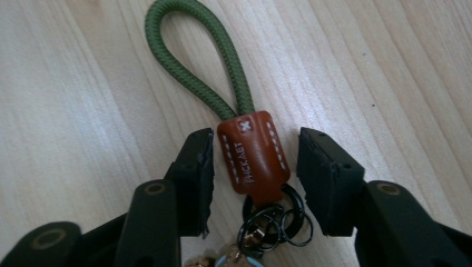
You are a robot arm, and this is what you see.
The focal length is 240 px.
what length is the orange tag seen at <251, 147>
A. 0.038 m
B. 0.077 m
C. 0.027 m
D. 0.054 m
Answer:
A.
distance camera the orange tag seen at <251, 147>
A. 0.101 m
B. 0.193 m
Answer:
A.
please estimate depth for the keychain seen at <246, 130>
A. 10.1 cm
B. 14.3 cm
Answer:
A.
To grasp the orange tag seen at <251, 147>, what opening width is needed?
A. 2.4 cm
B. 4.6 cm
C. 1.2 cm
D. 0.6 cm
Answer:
A.
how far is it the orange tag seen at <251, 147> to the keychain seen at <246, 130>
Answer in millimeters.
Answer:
7 mm
